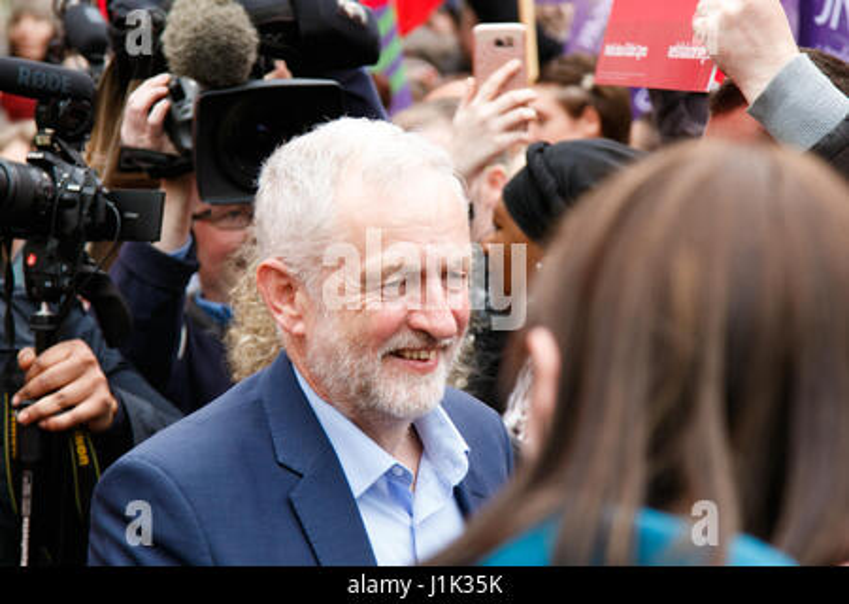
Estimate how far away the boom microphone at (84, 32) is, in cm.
369.3
